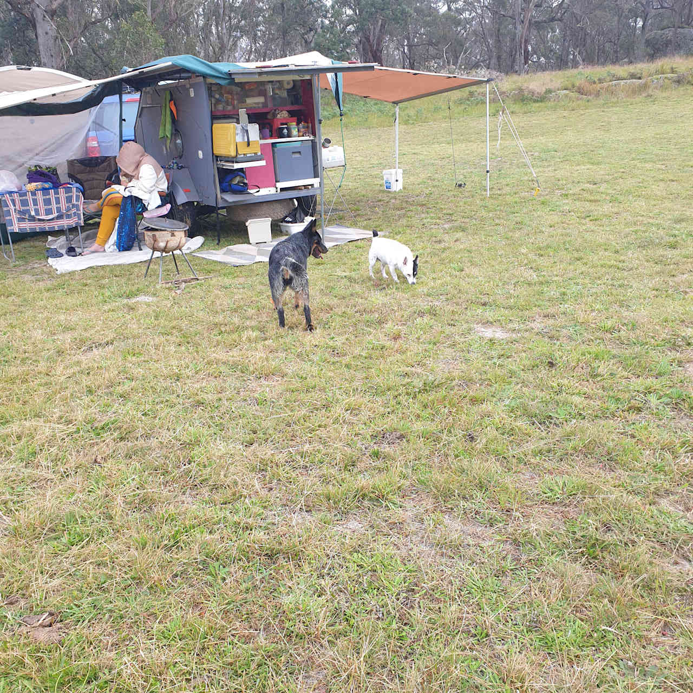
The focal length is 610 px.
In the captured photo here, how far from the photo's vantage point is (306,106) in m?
8.81

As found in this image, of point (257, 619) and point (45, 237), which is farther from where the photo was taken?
point (45, 237)

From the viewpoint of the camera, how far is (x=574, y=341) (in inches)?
166

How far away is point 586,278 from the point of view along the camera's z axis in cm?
557

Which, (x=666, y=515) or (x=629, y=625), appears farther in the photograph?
(x=666, y=515)

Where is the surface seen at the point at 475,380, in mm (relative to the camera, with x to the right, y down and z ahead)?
(787, 210, 3727)

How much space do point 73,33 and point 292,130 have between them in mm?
22276

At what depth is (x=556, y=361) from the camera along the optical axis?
12.8ft

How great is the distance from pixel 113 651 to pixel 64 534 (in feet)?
2.35

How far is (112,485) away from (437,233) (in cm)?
599

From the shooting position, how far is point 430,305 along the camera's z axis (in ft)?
16.8

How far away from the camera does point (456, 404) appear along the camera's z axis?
3.44 metres

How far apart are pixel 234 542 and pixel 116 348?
2.50 meters

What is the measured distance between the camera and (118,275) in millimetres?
6766

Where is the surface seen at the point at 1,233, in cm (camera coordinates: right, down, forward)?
(-463, -152, 817)

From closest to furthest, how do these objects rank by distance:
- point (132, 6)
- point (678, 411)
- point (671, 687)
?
point (671, 687) < point (678, 411) < point (132, 6)

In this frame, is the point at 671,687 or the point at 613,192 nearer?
the point at 671,687

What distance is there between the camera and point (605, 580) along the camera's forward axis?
2164 millimetres

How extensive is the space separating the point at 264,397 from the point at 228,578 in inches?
57.9

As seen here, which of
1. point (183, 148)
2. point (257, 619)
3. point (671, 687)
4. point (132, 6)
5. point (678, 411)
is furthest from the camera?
point (132, 6)

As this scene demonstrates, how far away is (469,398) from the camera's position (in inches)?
138

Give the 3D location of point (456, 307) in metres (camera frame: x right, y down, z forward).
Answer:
(0.91, -0.33, 5.05)

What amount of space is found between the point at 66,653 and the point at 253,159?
682 cm
